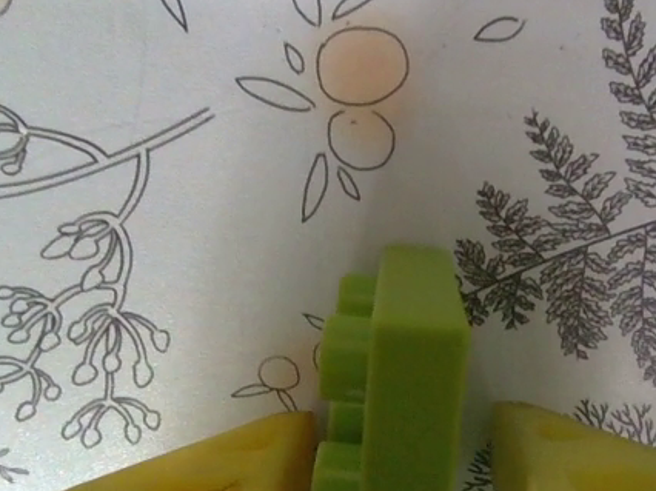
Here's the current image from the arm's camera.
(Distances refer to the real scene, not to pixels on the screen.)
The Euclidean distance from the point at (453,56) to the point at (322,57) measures 1.8 centimeters.
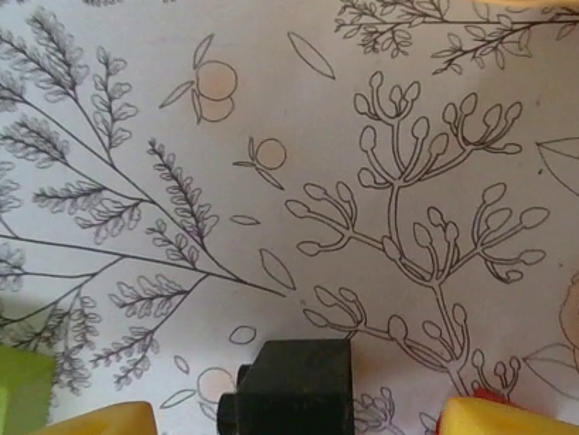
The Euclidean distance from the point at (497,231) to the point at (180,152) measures 7.2 centimeters.
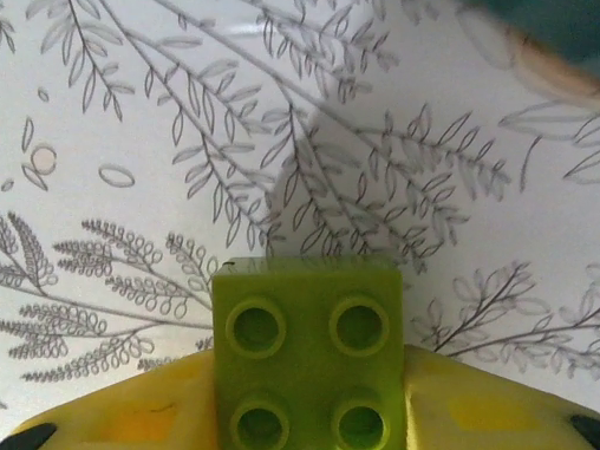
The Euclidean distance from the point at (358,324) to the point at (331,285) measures 0.8 centimeters.
